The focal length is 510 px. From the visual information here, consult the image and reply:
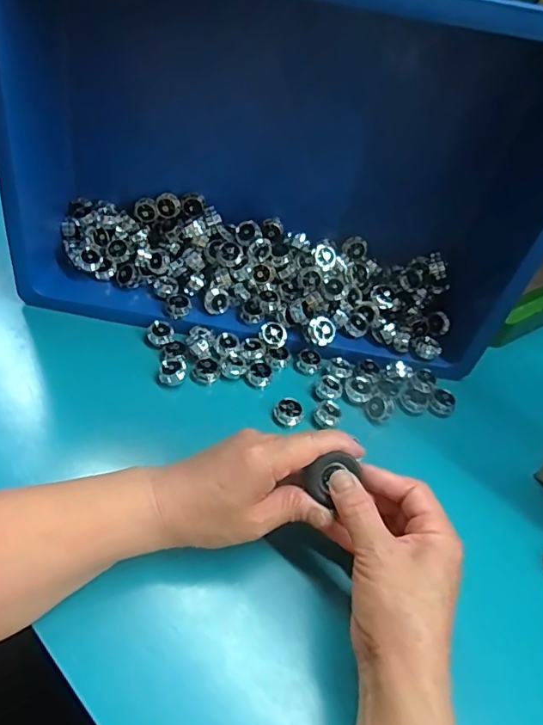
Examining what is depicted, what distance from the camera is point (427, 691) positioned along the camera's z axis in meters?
0.280

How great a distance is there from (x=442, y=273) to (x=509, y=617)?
312 mm

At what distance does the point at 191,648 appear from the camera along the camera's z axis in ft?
1.085

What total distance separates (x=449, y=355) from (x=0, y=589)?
0.426 meters

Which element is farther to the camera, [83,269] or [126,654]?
[83,269]

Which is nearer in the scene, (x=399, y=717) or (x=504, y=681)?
(x=399, y=717)

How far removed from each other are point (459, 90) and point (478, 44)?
0.040 meters

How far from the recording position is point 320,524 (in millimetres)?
350

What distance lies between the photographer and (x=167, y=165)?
0.554 metres

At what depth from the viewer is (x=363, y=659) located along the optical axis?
308mm

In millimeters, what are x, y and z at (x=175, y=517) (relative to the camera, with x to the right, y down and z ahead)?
(-61, 94, 325)

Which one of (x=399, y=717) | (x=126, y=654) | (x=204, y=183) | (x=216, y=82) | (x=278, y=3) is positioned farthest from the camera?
(x=204, y=183)

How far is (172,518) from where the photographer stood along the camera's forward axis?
12.79 inches

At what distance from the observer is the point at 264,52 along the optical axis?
48.9 cm

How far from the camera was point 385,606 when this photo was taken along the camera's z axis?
0.299 m

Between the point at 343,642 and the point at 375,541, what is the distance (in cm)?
8.6

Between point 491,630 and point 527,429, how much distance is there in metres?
0.191

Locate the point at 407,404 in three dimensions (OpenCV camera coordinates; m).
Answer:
(0.124, 0.035, 0.495)

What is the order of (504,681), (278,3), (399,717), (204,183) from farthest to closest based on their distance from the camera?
(204,183), (278,3), (504,681), (399,717)

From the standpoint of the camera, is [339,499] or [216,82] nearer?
[339,499]

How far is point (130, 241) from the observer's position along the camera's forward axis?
511 mm

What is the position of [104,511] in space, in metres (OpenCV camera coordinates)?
(-0.106, 0.091, 0.325)

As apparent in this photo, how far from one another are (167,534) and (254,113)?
44.1cm
